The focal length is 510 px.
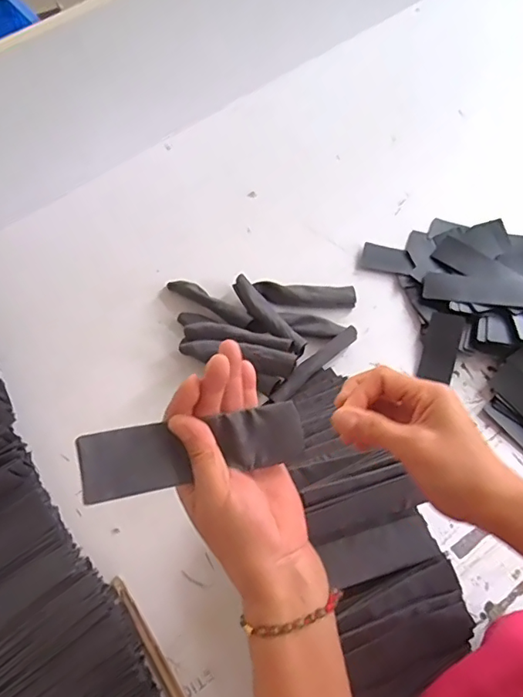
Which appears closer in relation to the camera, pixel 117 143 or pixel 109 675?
pixel 109 675

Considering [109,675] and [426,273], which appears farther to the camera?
[426,273]

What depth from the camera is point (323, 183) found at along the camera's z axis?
0.837 meters

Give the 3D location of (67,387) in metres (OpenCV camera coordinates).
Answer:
(-0.272, 0.055, 0.714)

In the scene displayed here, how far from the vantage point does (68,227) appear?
2.749ft

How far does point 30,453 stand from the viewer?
670 millimetres

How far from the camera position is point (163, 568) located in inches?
24.53

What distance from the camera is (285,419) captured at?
356mm

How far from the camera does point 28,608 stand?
0.566 m

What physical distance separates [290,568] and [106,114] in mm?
822

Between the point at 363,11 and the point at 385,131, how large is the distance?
0.373m

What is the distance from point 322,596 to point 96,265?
2.039ft

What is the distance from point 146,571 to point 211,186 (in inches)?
23.71

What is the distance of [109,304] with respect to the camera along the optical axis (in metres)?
0.769

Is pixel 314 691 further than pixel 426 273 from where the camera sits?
No

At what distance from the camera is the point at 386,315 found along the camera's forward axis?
74.1cm

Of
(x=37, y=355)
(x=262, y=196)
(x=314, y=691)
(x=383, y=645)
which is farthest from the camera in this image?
(x=262, y=196)

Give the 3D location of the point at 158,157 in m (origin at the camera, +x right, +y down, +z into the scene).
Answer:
(-0.180, -0.333, 0.890)

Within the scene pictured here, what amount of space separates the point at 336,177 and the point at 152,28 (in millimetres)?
397

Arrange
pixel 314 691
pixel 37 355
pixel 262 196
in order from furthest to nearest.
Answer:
pixel 262 196 → pixel 37 355 → pixel 314 691

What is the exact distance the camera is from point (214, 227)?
32.25 inches

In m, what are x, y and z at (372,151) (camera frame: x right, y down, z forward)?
(0.191, -0.338, 0.874)

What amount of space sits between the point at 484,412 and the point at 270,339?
299 mm
